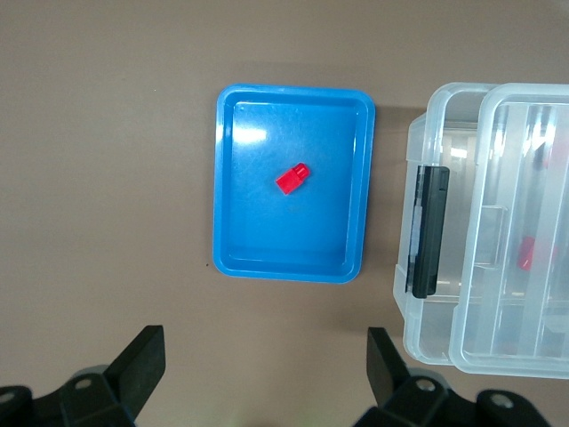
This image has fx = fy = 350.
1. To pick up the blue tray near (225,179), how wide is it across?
~27.0 cm.
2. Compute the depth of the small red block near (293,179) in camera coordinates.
~60.1 cm.
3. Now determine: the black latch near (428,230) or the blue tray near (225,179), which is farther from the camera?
The blue tray.
